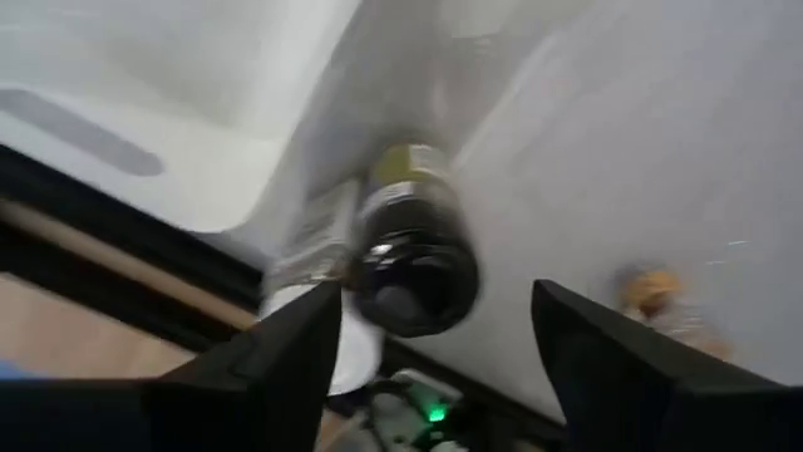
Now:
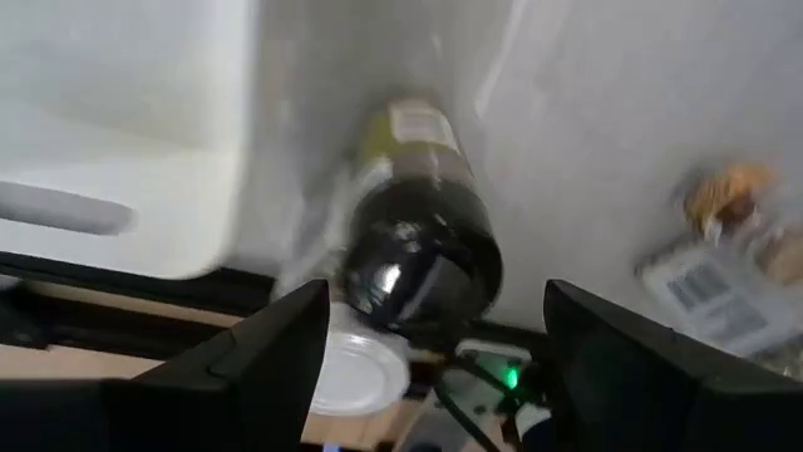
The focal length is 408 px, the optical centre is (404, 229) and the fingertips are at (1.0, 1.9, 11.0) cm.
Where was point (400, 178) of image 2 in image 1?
[415, 197]
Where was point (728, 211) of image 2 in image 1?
[648, 305]
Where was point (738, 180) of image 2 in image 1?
[660, 282]
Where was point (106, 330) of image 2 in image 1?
[59, 271]
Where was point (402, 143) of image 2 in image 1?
[416, 171]
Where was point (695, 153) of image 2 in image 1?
[633, 252]
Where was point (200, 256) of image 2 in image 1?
[225, 220]
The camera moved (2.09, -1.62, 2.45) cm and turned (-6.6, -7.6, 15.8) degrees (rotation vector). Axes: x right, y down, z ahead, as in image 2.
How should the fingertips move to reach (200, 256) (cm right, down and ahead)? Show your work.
Same point in image 1: (225, 220)
Lens distortion: small
With the camera's turn undone = (225, 220) rotated by (6.6, 7.6, -15.8) degrees = (283, 215)
Shift in x = 283 - 200 = 83 px
Pixels from centre = 283 - 404 = -121 px
Depth = (focal length * move right - pixels from centre * move ahead) / shift = (408 * 2.09 - (-121) * 2.45) / 83 = (852.72 - (-296.45)) / 83 = 1149.17 / 83 = 13.8 cm
Right of the camera = (x - centre x) * depth / focal length = (200 - 404) * 13.8 / 408 = -6.9 cm
Down from the camera = (y - centre y) * depth / focal length = (256 - 229) * 13.8 / 408 = 0.9 cm
From the fingertips = (right, down, depth) - fingertips = (-6.9, 0.9, 13.8) - (1.0, 1.9, 11.0) = (-7.9, -1.0, 2.8) cm
Between the fingers? no
